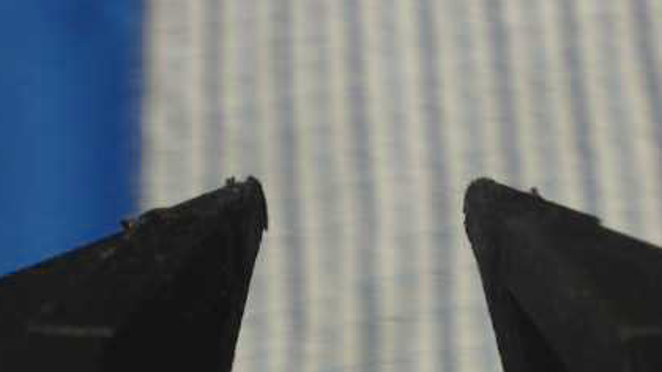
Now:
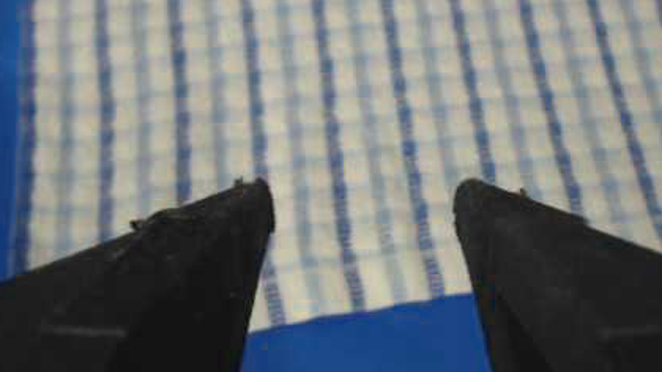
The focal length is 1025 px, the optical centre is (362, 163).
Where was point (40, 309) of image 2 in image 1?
on the gripper
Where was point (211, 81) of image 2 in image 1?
[402, 245]
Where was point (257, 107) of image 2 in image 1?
[450, 279]
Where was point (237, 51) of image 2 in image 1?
[429, 210]
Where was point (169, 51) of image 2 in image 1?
[358, 207]
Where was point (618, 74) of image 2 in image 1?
out of view
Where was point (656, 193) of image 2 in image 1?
out of view
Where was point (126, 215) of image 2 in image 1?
out of view
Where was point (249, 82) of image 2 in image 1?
[442, 248]
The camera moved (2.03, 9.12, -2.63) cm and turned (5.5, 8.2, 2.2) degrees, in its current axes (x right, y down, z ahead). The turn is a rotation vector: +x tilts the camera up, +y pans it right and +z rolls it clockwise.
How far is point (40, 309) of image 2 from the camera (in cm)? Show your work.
In image 1: it moves with the camera, so can't triangulate
Depth by eye ≈ 9.2 cm
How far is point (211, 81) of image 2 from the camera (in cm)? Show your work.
In image 1: (402, 245)
Lens distortion: small
Without the rotation = (402, 245) rotated by (-5.5, -8.2, -2.2) degrees = (260, 347)
Disparity in y = 347 - 81 = 266 px
Pixels from centre = 347 - 163 = 184 px
Depth = (focal length · move down - pixels from centre · move ahead) / disparity = (1025 · 9.12 - 184 · (-2.63)) / 266 = (9348 - (-483.92)) / 266 = 9831.92 / 266 = 37.0 cm
